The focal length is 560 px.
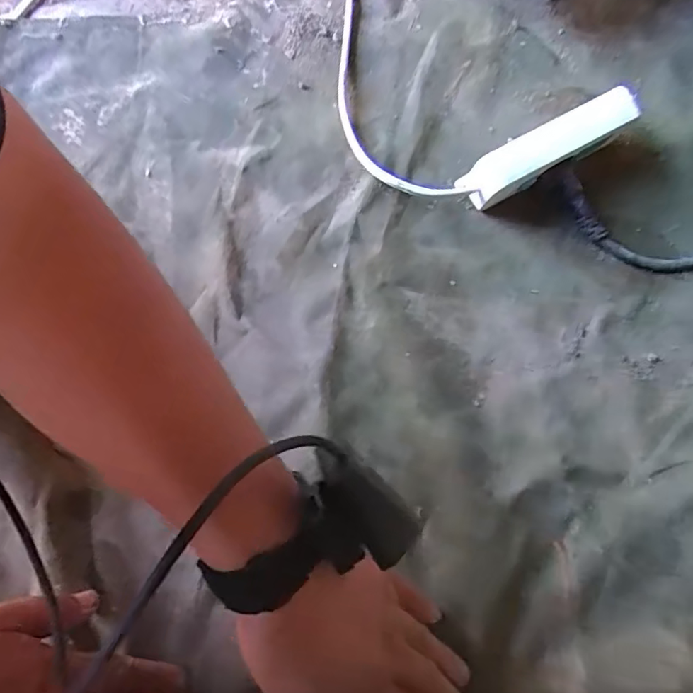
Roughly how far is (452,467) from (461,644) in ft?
0.382

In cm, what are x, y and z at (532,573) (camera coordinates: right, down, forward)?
(12.9, 15.7, 38.6)

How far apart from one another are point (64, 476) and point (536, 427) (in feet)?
1.128

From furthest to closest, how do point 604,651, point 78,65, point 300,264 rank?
point 78,65
point 300,264
point 604,651

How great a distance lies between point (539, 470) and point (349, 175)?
279 mm

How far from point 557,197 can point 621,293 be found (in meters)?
0.091

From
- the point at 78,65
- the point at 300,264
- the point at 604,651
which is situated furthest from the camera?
the point at 78,65

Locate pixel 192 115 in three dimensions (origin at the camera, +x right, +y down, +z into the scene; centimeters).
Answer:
(-13.5, -20.1, 48.5)

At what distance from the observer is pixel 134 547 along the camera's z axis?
380 millimetres

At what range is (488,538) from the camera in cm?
39.0

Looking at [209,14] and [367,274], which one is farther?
[209,14]

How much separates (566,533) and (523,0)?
0.461 metres

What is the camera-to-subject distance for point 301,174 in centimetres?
47.5

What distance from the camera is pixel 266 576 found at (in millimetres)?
264

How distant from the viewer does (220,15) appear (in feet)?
1.687

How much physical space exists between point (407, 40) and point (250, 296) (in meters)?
0.288

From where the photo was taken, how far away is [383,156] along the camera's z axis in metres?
0.471

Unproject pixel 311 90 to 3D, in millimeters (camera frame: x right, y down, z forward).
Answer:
(-32, -230, 501)

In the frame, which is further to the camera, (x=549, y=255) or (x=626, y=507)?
(x=549, y=255)

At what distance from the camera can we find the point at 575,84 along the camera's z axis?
50.7 cm

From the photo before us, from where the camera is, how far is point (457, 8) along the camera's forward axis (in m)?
0.539

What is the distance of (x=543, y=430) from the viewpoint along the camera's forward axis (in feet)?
1.350

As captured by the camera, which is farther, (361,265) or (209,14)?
(209,14)
